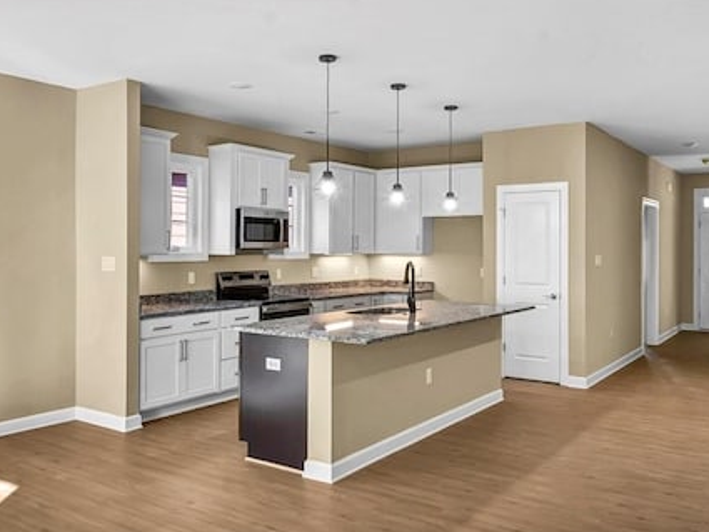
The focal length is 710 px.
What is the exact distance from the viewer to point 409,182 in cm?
844

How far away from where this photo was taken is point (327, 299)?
7193 mm

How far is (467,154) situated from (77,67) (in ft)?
16.0

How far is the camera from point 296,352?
4259mm

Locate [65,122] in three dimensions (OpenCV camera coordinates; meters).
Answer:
(-2.21, -1.10, 5.32)

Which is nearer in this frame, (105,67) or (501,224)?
(105,67)

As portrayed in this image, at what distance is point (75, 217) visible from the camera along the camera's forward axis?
17.7 feet

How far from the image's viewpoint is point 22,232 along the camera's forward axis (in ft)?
16.5

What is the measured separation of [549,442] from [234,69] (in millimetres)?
3364

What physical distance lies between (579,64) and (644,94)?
48.1 inches

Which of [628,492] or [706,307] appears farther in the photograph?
[706,307]

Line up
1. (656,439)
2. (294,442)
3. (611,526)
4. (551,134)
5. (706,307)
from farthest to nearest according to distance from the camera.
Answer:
(706,307) → (551,134) → (656,439) → (294,442) → (611,526)

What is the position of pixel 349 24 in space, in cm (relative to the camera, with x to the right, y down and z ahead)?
(-3, -133, 386)

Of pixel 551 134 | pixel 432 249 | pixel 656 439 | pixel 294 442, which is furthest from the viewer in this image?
pixel 432 249

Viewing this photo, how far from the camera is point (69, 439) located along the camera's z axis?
4.86 meters

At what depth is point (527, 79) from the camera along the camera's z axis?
5146mm

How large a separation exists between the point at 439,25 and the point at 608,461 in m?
2.86

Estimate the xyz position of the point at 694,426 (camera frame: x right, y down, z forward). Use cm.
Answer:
(257, 121, 544)

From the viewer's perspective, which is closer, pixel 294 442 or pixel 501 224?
pixel 294 442

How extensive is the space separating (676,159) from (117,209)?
305 inches

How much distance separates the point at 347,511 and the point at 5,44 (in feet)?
11.1

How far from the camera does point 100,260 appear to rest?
527 cm

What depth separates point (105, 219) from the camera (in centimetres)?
523
